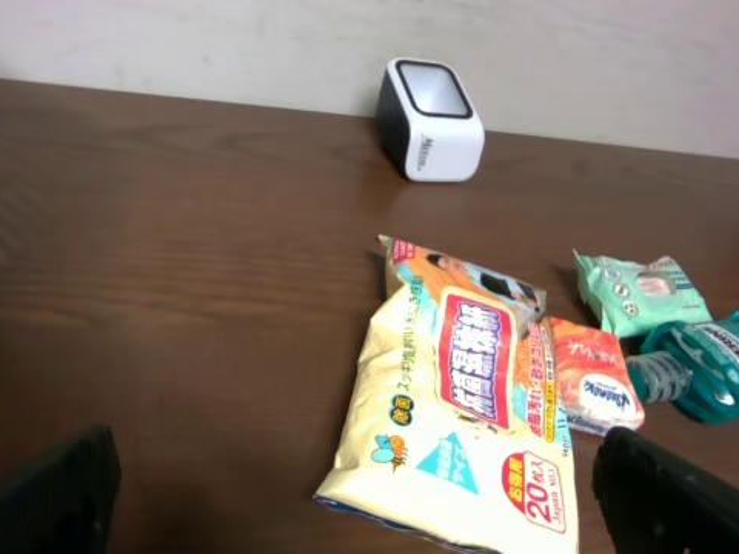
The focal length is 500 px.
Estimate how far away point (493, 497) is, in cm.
23.1
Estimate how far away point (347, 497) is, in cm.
21.6
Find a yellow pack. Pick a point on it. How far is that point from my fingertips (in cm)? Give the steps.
Where the fingertips would meet: at (347, 455), depth ≈ 9.5 cm
Yellow pack: at (453, 470), depth ≈ 23.3 cm
Ahead = object depth - fingertip depth = 23.3 - 9.5 = 13.8 cm
Right of the fingertips ≈ 4.8 cm
Down from the fingertips ≈ 5.6 cm
Total distance = √(ahead² + right² + down²) = √(13.8² + 4.8² + 5.6²) = 15.6 cm
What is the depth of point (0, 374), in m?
0.254
